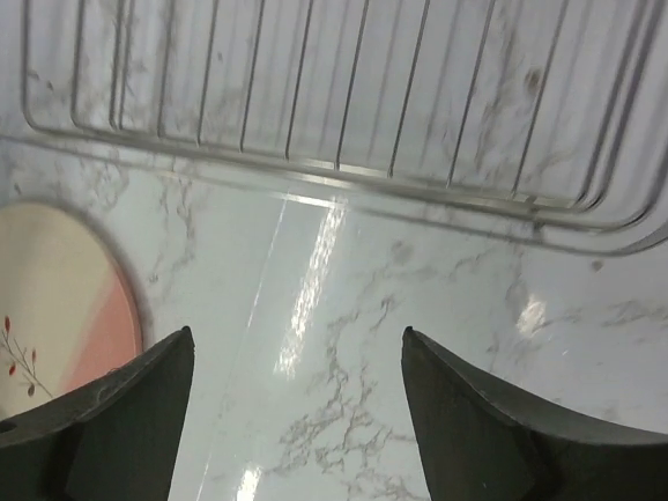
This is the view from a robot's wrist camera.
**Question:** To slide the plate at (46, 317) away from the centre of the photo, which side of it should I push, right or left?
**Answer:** right

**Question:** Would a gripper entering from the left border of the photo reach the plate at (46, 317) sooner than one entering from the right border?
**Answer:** yes

